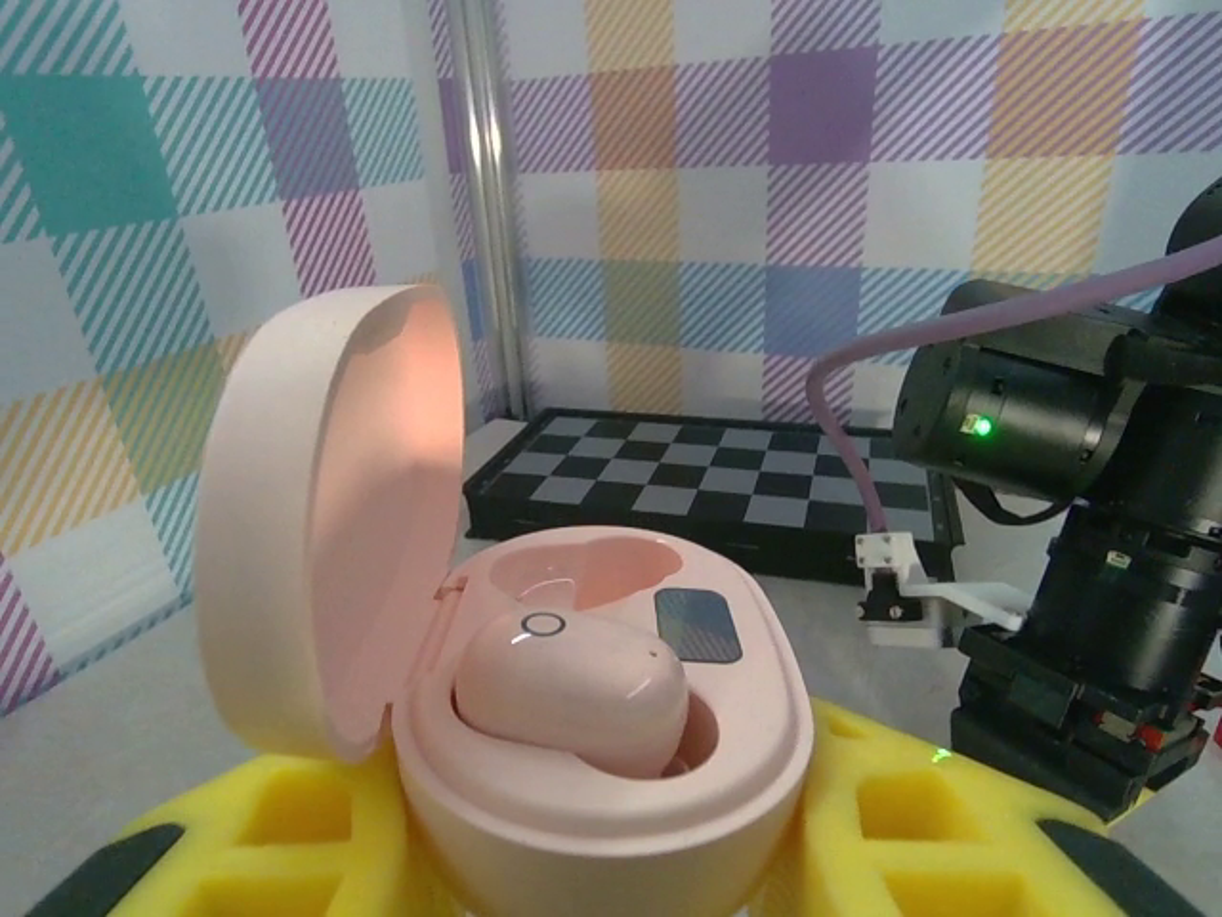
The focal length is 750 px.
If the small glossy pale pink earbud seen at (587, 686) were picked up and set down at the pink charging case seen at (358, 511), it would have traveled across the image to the left.
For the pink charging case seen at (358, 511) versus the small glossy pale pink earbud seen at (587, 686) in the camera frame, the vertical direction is up.
